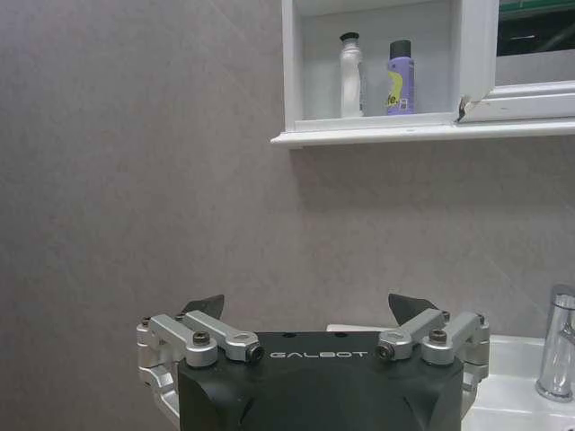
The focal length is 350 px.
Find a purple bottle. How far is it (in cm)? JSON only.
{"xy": [400, 66], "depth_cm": 56.2}
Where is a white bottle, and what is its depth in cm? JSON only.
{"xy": [350, 57], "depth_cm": 59.6}
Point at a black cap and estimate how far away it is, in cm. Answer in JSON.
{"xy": [400, 48], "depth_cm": 56.6}
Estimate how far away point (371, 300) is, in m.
0.70
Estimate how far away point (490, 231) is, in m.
0.63
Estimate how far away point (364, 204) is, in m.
0.68
